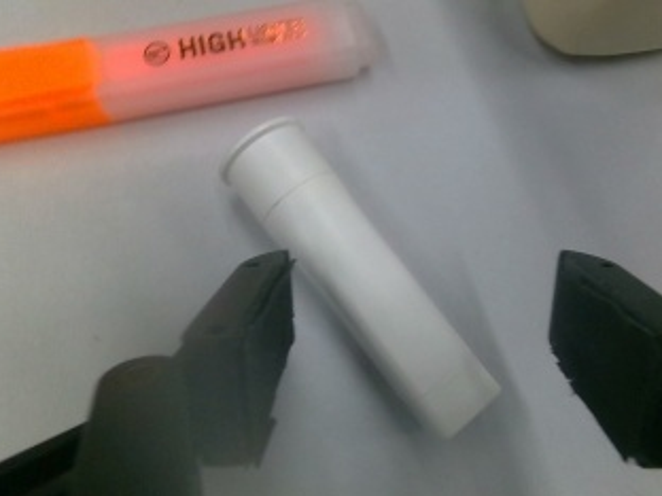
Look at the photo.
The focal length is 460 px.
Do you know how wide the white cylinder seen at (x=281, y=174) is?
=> 2.0 cm.
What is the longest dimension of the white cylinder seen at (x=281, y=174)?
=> 8.7 cm.
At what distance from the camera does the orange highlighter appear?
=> 12.1 cm.
